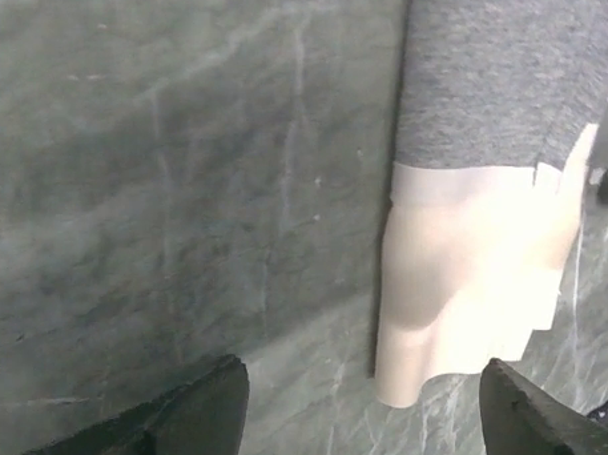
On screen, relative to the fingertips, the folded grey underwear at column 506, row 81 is higher.
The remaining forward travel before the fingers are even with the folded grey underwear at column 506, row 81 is 59 mm.
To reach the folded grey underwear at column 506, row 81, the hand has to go right.
